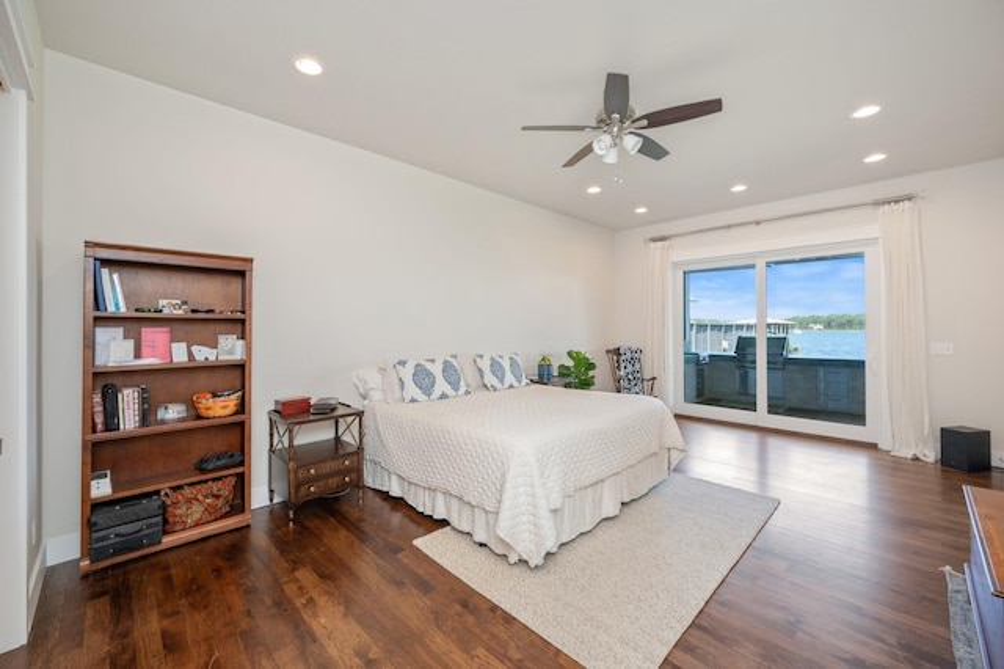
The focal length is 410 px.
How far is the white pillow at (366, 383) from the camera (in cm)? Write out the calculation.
Edges: (350, 379), (383, 379)
Actual span ≈ 27.5 cm
Span in pixels = 383 - 350 = 33 px
Distance from the camera = focal length × actual span / span in pixels = 410 × 27.5 / 33 = 341.7 cm
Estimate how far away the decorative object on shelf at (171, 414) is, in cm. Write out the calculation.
Edges: (155, 414), (187, 411)
Actual span ≈ 20.1 cm
Span in pixels = √((187 - 155)² + (414 - 411)²) = 32 px
Distance from the camera = focal length × actual span / span in pixels = 410 × 20.1 / 32 = 257.5 cm
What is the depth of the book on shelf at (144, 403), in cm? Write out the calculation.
Edges: (143, 384), (144, 426)
Actual span ≈ 24.4 cm
Span in pixels = √((144 - 143)² + (426 - 384)²) = 42 px
Distance from the camera = focal length × actual span / span in pixels = 410 × 24.4 / 42 = 238.2 cm
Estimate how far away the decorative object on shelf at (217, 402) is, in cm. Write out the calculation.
Edges: (193, 405), (242, 402)
Actual span ≈ 31.2 cm
Span in pixels = √((242 - 193)² + (405 - 402)²) = 49 px
Distance from the camera = focal length × actual span / span in pixels = 410 × 31.2 / 49 = 261.1 cm
